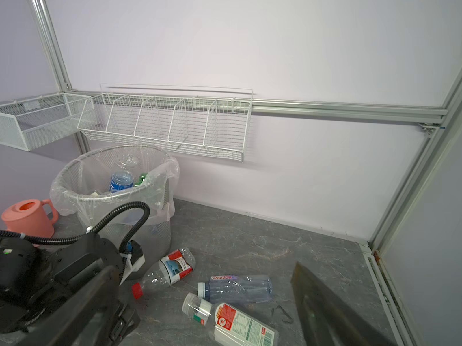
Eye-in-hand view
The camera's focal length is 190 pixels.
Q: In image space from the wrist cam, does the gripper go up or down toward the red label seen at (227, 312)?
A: down
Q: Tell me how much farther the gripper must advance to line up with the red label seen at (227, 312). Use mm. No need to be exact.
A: approximately 175 mm
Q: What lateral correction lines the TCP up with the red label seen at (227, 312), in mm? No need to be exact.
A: right 52 mm
